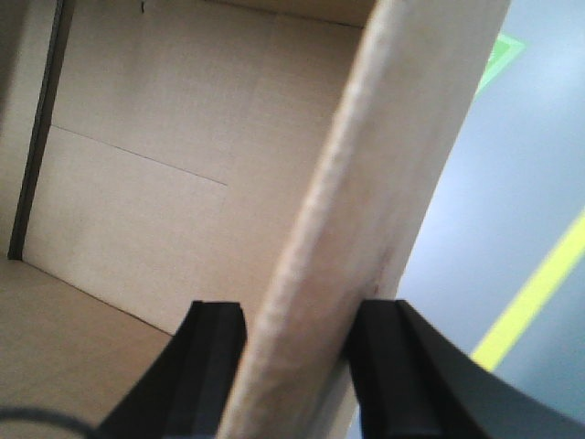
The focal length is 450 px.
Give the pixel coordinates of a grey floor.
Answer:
[512, 202]

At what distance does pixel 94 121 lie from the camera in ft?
1.291

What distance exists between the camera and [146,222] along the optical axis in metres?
0.364

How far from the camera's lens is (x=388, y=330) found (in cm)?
9.8

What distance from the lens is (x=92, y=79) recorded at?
1.290ft

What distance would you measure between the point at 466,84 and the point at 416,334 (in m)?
0.108

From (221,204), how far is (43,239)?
0.636 feet

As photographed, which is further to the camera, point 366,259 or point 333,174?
point 366,259

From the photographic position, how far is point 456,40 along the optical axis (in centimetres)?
11.6

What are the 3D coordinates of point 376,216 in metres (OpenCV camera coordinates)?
(0.019, 0.003, 0.104)

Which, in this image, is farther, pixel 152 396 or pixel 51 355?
pixel 51 355

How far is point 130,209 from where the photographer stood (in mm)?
374

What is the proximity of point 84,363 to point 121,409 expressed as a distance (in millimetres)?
259

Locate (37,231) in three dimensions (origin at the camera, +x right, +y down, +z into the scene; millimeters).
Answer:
(-231, 25, 414)

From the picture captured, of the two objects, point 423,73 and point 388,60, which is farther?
point 423,73

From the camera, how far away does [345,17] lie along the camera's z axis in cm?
30.1

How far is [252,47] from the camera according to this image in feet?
1.126

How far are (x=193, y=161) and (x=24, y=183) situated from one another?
18.8 cm
